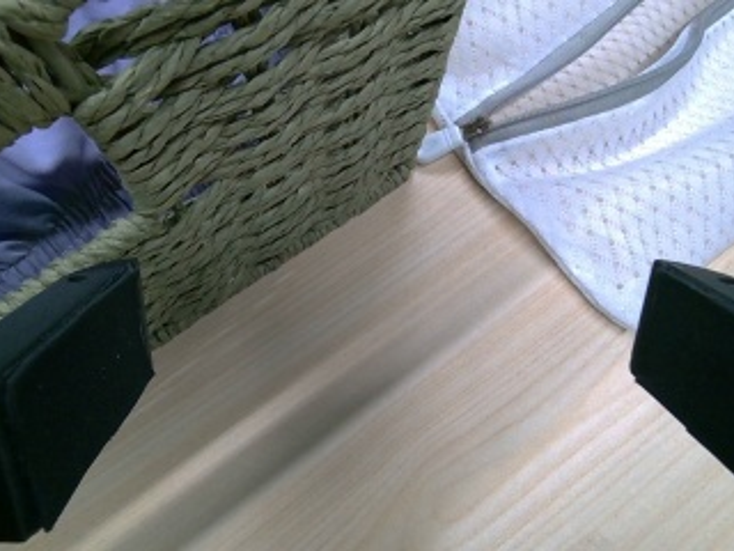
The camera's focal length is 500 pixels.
(1) Tell me the distance between the surface at column 714, row 414 and the surface at column 664, row 377. In millimeters, please.
Solution: 11
(2) Estimate the distance from the camera to the surface at column 714, row 414. In millimeters, please.
Solution: 78
(3) the depth at the surface at column 280, row 132 (millimeters)?
Solution: 110
(4) Depth estimate for the surface at column 551, row 526, please. In millimeters, please.
Solution: 151
(5) What is the distance between the camera and the surface at column 246, row 40 (millimeters)?
Solution: 82
(6) Please report the distance between the lens and the surface at column 310, row 74. In millimeters, please.
Solution: 102
